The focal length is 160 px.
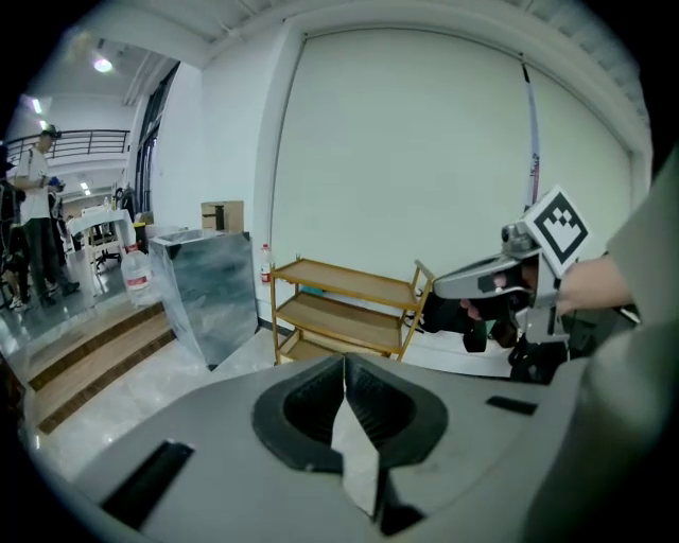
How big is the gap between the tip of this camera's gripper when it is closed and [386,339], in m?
0.700

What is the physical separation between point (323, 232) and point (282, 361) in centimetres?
87.4

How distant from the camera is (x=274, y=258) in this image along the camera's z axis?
1209mm

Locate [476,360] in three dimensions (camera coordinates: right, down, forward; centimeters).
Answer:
(93.7, 61.6, 83.1)

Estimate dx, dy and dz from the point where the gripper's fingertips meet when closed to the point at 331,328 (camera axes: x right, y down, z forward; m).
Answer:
(-0.062, 0.225, 0.651)

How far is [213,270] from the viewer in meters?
0.759

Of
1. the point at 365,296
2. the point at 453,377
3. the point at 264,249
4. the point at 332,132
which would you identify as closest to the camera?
the point at 453,377

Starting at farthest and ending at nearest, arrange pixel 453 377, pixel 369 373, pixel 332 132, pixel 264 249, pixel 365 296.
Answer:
pixel 264 249
pixel 332 132
pixel 365 296
pixel 369 373
pixel 453 377

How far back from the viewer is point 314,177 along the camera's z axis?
956mm

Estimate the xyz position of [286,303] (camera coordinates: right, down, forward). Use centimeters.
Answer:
(-32.4, 18.6, 89.2)

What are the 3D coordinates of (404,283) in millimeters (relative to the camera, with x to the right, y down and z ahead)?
(339, 64, 834)

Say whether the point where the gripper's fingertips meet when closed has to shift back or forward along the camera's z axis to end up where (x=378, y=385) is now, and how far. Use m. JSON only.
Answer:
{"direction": "back", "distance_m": 0.036}

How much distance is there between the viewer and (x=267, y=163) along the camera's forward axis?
36.17 inches

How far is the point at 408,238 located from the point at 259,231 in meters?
1.008

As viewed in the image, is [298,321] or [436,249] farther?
[436,249]

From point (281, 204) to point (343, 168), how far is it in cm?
50.1

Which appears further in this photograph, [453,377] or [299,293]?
[299,293]

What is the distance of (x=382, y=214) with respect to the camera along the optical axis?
93.4 centimetres

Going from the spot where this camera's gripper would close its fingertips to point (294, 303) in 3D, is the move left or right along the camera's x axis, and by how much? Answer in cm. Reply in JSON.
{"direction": "left", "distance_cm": 29.3}

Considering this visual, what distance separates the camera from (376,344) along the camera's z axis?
658mm

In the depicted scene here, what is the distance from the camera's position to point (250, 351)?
1.027m

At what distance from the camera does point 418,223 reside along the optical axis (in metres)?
0.891

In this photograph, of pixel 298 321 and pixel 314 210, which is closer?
pixel 298 321

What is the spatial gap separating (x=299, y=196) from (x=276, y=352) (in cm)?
102.7

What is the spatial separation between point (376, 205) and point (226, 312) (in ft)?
3.857

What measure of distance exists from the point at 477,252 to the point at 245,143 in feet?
5.566

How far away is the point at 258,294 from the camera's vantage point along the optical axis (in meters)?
1.171
